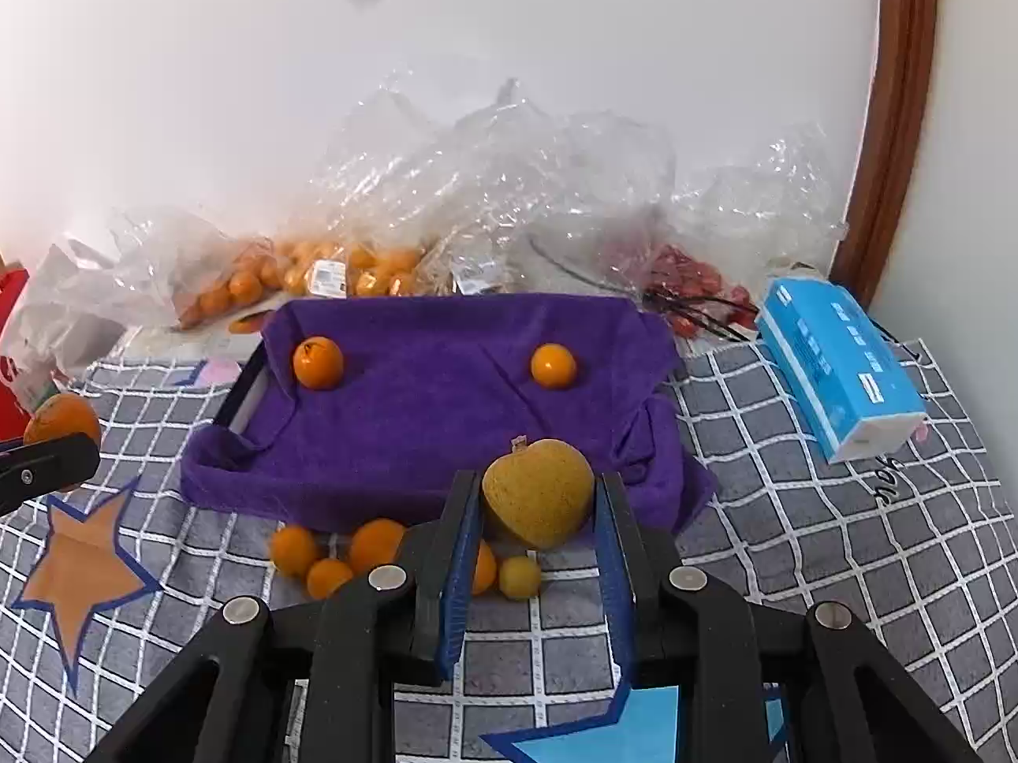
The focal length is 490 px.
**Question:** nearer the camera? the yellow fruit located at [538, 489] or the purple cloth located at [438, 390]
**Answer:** The yellow fruit is closest.

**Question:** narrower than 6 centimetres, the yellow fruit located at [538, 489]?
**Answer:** yep

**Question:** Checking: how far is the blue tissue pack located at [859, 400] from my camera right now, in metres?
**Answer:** Somewhere near 0.28 metres.

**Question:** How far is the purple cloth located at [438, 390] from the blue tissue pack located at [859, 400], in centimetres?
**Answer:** I'd say 31 centimetres.

